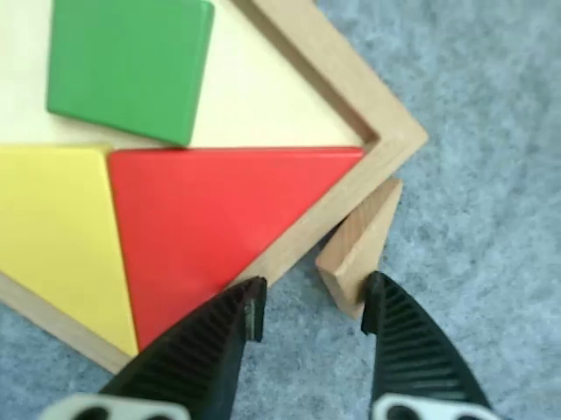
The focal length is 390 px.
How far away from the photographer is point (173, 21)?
9.2cm

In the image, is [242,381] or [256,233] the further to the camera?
[242,381]

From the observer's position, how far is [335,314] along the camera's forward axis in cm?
13.1

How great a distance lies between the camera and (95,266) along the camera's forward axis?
0.370ft

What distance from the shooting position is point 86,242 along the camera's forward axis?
0.110m

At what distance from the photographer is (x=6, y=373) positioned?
0.136 m

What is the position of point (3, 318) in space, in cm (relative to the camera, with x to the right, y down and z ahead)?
(-9.4, 3.5, 12.9)

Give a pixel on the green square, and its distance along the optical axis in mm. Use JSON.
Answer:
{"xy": [131, 66], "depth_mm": 94}

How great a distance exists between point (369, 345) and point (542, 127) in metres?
0.086

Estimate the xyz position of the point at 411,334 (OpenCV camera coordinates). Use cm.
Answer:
(2.9, 3.0, 9.4)

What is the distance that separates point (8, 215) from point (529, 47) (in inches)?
5.80

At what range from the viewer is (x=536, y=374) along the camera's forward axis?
141 millimetres

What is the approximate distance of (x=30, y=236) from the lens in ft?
0.359

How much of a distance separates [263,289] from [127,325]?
0.043 m

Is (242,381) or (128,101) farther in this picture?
(242,381)

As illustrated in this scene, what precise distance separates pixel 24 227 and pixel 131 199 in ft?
0.101

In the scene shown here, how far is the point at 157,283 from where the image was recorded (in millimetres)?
115
